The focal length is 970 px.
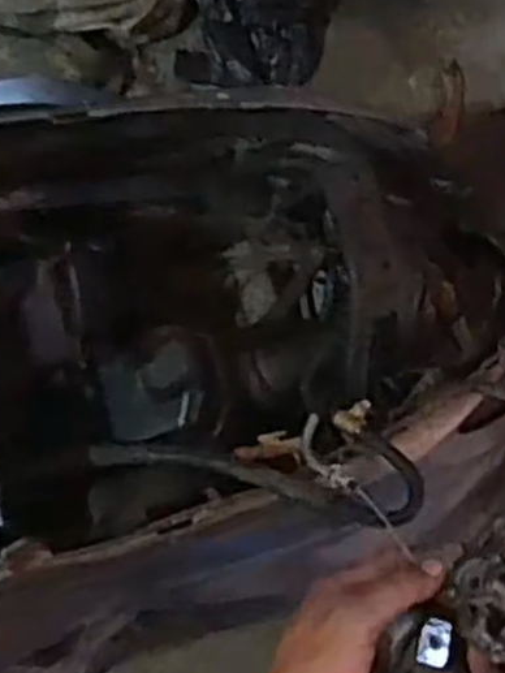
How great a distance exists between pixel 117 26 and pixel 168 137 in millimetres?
482

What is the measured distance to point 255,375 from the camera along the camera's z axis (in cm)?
72.3

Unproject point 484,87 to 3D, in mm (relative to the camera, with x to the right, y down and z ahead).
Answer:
(314, -337, 1258)

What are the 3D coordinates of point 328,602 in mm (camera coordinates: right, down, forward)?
(44, 144, 555)

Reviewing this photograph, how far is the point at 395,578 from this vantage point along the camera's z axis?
0.562 meters

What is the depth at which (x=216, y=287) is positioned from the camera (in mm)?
912

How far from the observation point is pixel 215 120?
812mm

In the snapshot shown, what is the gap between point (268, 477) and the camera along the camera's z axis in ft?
2.121

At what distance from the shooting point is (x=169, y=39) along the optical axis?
4.202ft

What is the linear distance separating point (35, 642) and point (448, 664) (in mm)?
301

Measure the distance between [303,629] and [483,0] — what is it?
94.6cm

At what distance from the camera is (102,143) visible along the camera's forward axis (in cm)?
76.6

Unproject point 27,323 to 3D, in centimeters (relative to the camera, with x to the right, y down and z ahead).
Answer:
(-16.6, -1.3, 76.6)

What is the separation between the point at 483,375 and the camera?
0.742m

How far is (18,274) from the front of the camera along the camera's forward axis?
813 mm
